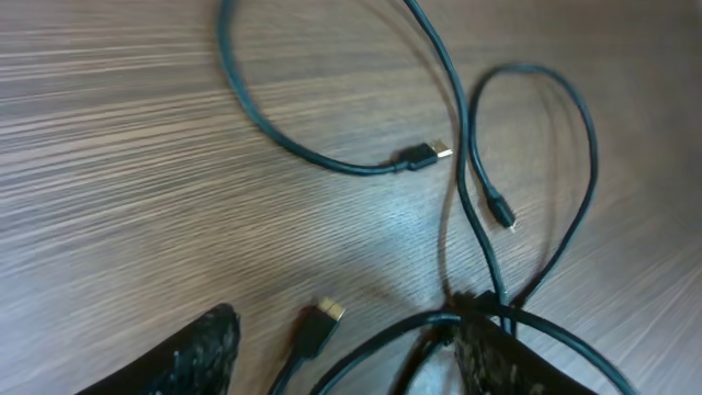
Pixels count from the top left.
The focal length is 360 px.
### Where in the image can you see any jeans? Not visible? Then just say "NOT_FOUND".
NOT_FOUND

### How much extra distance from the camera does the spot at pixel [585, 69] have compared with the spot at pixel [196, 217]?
It's 18.6 cm deeper.

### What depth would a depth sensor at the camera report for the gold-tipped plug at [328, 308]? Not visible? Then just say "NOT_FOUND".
Roughly 18.1 cm from the viewpoint.

